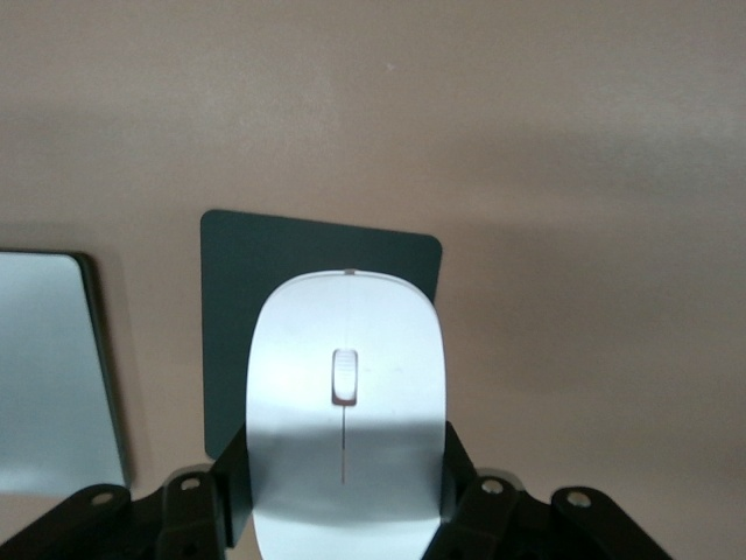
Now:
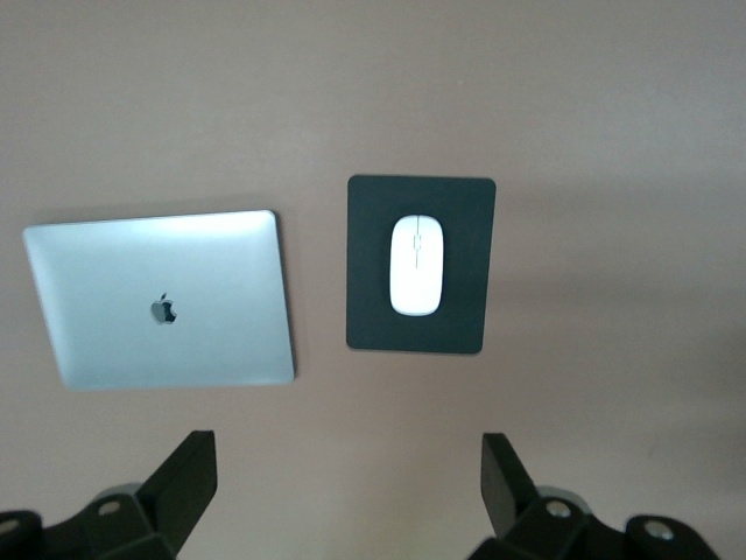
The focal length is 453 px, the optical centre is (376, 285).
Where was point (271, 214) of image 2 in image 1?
[73, 261]
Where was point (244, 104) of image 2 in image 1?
[19, 69]
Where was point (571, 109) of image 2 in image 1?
[583, 128]
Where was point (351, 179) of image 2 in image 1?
[206, 214]
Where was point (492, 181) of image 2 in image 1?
[435, 239]
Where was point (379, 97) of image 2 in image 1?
[251, 79]
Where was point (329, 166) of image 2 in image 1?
[169, 189]
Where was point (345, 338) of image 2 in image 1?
[203, 446]
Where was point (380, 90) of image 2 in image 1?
[253, 66]
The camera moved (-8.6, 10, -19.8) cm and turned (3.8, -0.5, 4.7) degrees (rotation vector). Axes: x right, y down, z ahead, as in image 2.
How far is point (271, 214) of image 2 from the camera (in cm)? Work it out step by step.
Same point in image 1: (73, 261)
Lens distortion: small
With the camera's turn undone = (73, 261) rotated by (-3.8, 0.5, -4.7) degrees = (79, 316)
Disparity in x = 79 - 271 = -192 px
Pixels from centre = 79 - 376 = -297 px
Depth = (focal length · move right - pixels from centre · move ahead) / disparity = (453 · (-8.6) - (-297) · (-19.8)) / (-192) = (-3895.8 - 5880.6) / (-192) = -9776.4 / (-192) = 50.9 cm
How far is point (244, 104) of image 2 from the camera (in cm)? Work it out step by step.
Same point in image 1: (19, 69)
Lens distortion: small
With the camera's turn undone = (19, 69) rotated by (-3.8, 0.5, -4.7) degrees = (20, 135)
Disparity in x = 20 - 244 = -224 px
Pixels from centre = 20 - 376 = -356 px
Depth = (focal length · move right - pixels from centre · move ahead) / disparity = (453 · (-8.6) - (-356) · (-19.8)) / (-224) = (-3895.8 - 7048.8) / (-224) = -10944.6 / (-224) = 48.9 cm
